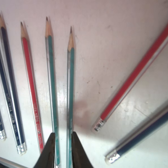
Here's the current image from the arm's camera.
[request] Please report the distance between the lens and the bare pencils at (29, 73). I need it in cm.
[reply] 10.1 cm
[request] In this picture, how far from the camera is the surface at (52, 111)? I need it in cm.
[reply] 11.0 cm
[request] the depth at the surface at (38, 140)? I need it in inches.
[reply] 4.7 in
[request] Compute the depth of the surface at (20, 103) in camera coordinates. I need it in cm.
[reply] 11.6 cm
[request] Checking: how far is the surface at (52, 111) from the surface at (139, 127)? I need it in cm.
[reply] 9.2 cm
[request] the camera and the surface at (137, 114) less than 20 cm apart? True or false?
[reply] true
